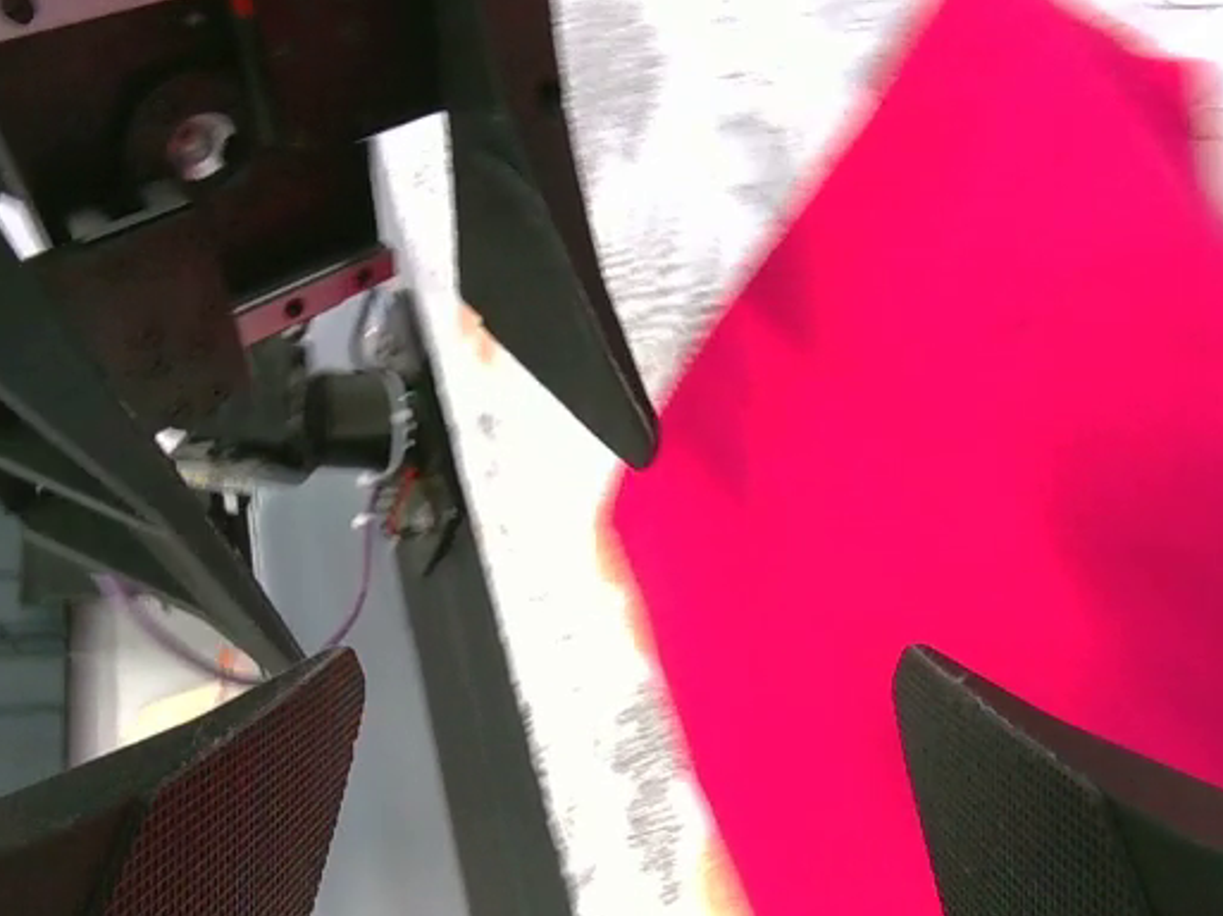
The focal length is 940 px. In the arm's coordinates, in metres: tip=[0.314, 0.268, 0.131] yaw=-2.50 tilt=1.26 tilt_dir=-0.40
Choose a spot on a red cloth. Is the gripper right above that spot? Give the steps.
Red cloth: pixel (1007, 421)
Going straight down, the gripper lands at: (1026, 655)
Offset right in the picture ≈ -0.003 m
Offset up in the picture ≈ 0.052 m
Picture right, in the arm's axes = (cos(yaw), sin(yaw)) = (cos(-2.50), sin(-2.50)) = (-0.801, -0.598)
Picture up, in the arm's axes = (-sin(yaw), cos(yaw)) = (0.598, -0.801)
Move = offset right × picture right + offset up × picture up = -0.003 × (-0.801, -0.598) + 0.052 × (0.598, -0.801) = (0.033, -0.040) m
New position = tip + move = (0.314, 0.268) + (0.033, -0.040) = (0.347, 0.228) m
Length of the move = √(0.033² + (-0.040)²) = 0.052 m
Lined up (within 0.02 m)? 0.052 ≥ 0.02, so no
